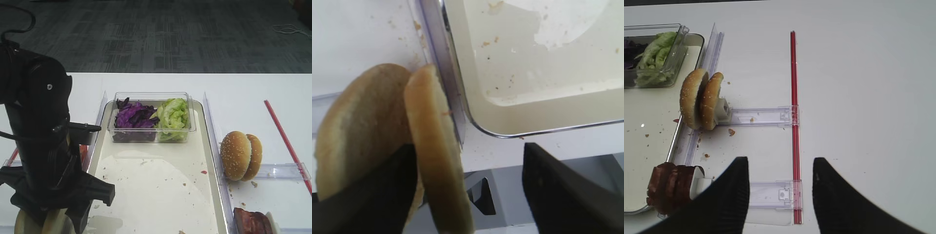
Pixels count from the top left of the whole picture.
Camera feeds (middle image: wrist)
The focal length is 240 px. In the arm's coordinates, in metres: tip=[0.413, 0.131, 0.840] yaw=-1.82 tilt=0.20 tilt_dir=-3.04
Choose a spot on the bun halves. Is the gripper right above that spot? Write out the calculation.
Bun halves: pixel (430, 156)
Spot straight below the gripper: (470, 160)
Error right in the picture ~ -0.017 m
Error up in the picture ~ 0.027 m
Picture right, in the arm's axes = (cos(yaw), sin(yaw)) = (cos(-1.82), sin(-1.82)) = (-0.247, -0.969)
Picture up, in the arm's axes = (-sin(yaw), cos(yaw)) = (0.969, -0.247)
Move = error right * picture right + error up * picture up = -0.017 * (-0.247, -0.969) + 0.027 * (0.969, -0.247) = (0.030, 0.010) m
Goal = tip + move = (0.413, 0.131) + (0.030, 0.010) = (0.443, 0.141) m
Length of the move = sqrt(0.030**2 + 0.010**2) = 0.032 m
Lined up (within 0.02 m)? 0.032 >= 0.02, so no
